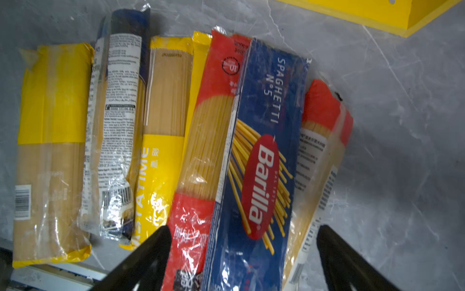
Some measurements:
- If this photo were mirrored side-to-side, on which side of centre would the PASTATIME bag at x=161, y=156 be: left or right?
A: left
B: right
- B
- Turn this picture through a full turn: is the PASTATIME bag at x=161, y=156 then on the left or right of it?
A: left
B: right
- A
- To tow the navy bag at x=113, y=131 toward the nearer side edge of the picture, do you pull it right?
A: no
B: yes
- A
